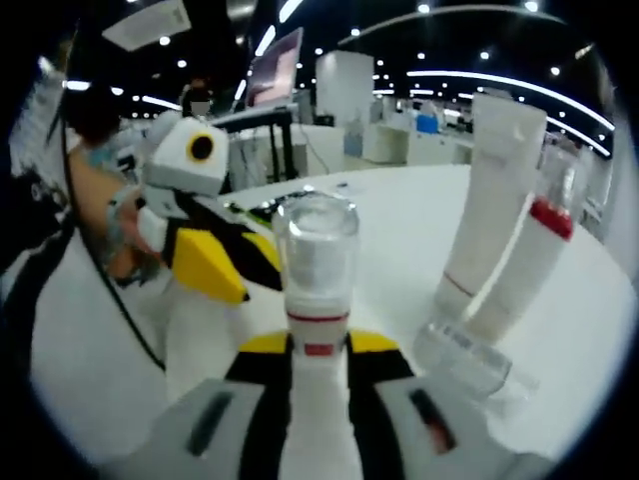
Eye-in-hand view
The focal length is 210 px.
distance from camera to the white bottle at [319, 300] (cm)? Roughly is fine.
8 centimetres.
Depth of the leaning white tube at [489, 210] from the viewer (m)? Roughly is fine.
0.11 metres.
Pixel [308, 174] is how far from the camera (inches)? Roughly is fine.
77 inches.
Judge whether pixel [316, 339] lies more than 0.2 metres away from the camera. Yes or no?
No.
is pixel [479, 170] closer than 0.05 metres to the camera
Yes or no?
No.
